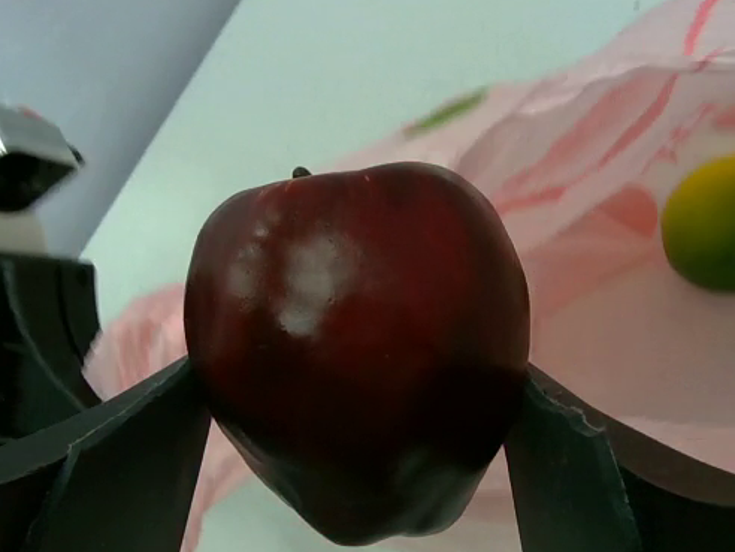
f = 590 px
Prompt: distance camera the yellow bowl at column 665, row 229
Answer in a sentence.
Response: This image doesn't seem to have a yellow bowl in it.

Prompt: Guess how far the bag at column 607, row 310 is from the lens. Tell me briefly.
Response: Approximately 0.354 m.

Prompt: The spot at column 351, row 389 is how far from the camera? Tell me briefly.
Response: Maybe 0.105 m.

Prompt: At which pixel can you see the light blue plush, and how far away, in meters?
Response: I can't tell, because I don't see any light blue plush.

